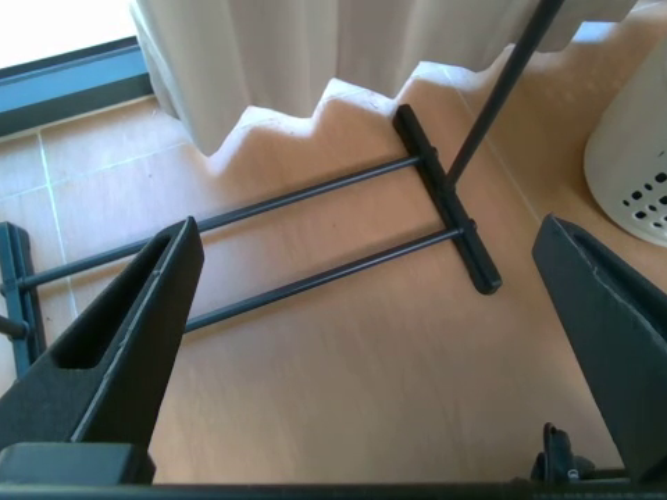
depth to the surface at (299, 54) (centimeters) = 74.1
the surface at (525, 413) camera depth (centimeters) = 74.1
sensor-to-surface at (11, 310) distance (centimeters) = 73.1
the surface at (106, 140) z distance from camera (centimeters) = 89.5
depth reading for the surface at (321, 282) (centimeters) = 79.7
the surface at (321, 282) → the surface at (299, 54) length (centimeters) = 38.0
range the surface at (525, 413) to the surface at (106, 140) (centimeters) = 91.4
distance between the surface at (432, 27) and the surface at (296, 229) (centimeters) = 47.3
